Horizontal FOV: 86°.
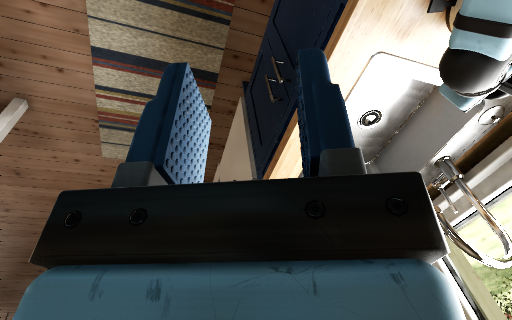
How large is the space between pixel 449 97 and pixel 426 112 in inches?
21.50

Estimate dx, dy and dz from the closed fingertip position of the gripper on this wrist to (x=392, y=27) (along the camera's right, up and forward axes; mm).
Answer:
(285, 242, 442)

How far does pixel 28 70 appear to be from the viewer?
4.708ft

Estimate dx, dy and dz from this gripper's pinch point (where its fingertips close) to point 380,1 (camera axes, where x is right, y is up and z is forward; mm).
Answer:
(243, 273, 403)

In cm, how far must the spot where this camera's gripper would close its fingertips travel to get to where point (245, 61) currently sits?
150.7

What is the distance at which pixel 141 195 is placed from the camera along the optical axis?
0.236 ft

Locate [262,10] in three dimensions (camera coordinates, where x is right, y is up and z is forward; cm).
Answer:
(3.2, 73.9, 136.3)

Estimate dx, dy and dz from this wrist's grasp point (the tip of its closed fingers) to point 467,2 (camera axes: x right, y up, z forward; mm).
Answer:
(242, 145, 184)

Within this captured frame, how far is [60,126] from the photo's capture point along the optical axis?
1698 mm

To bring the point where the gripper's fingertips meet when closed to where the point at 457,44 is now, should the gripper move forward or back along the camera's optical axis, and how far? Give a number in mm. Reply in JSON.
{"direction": "forward", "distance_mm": 217}

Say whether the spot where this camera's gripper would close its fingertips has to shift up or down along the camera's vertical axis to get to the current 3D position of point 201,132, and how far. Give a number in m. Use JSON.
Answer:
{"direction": "down", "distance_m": 0.019}

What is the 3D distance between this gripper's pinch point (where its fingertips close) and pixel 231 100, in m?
1.627

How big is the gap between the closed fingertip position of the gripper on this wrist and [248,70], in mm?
1533

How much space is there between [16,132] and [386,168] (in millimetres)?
2080

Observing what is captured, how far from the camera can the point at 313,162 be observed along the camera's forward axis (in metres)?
0.082

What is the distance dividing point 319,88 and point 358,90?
24.97 inches

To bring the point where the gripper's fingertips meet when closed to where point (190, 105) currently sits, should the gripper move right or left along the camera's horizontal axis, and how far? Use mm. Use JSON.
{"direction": "left", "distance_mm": 24}

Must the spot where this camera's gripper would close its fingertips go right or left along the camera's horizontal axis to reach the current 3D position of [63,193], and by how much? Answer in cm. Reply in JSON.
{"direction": "left", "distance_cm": 4.9}

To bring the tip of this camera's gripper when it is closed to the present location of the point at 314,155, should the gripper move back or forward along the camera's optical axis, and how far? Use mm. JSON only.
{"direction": "back", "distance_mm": 47}

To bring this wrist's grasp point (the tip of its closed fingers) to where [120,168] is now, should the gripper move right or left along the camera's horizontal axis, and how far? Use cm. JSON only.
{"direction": "left", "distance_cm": 3.8}
